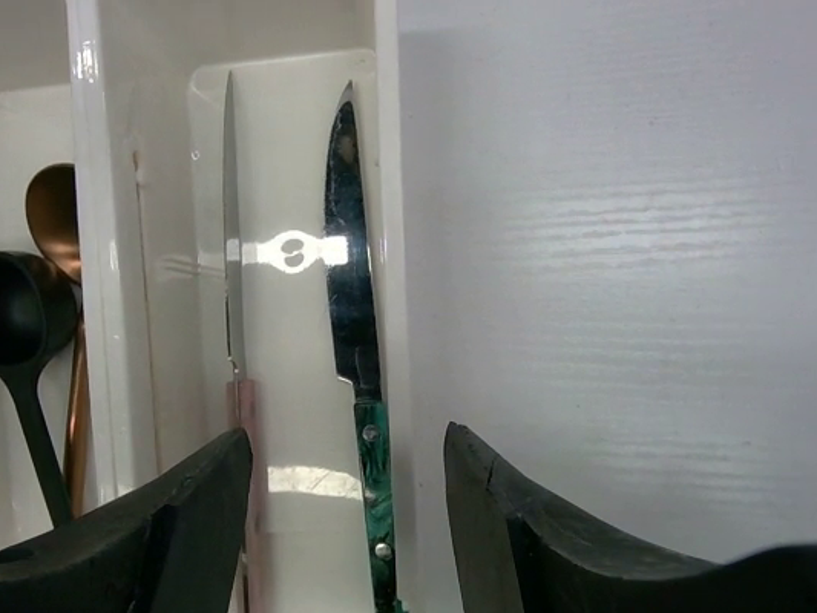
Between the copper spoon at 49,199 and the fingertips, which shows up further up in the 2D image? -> the copper spoon at 49,199
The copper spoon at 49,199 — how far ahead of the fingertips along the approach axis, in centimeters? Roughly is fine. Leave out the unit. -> 12
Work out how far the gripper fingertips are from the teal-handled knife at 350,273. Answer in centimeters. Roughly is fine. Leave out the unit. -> 10
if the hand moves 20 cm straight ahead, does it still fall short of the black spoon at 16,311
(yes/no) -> no
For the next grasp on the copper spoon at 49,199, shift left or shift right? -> left
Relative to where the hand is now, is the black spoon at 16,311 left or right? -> left
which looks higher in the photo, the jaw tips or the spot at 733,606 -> the jaw tips
